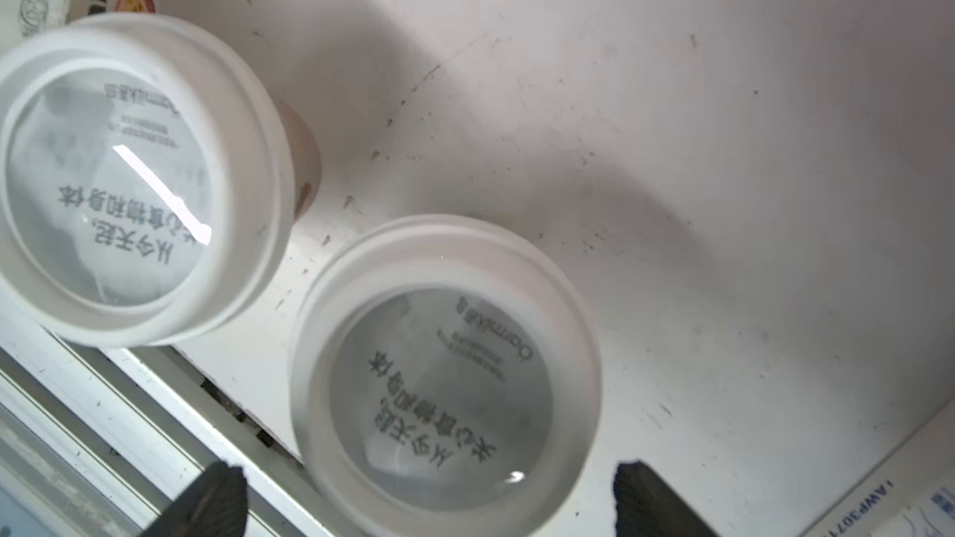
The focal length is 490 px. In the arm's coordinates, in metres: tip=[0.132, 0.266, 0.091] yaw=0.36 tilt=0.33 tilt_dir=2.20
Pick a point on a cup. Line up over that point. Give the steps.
Cup: at (446, 383)
Spot straight below the gripper: (421, 442)
Gap right in the image ≈ 0.006 m
Gap up in the image ≈ 0.013 m
Image right, in the arm's axes = (cos(yaw), sin(yaw)) = (cos(0.36), sin(0.36)) = (0.936, 0.352)
Image up, in the arm's axes = (-sin(yaw), cos(yaw)) = (-0.352, 0.936)
Move = gap right · image right + gap up · image up = 0.006 · (0.936, 0.352) + 0.013 · (-0.352, 0.936) = (0.001, 0.014) m
Goal = tip + move = (0.132, 0.266) + (0.001, 0.014) = (0.133, 0.280) m
Length of the move = √(0.001² + 0.014²) = 0.014 m
Lined up already (within 0.02 m)? 0.014 < 0.02, so yes
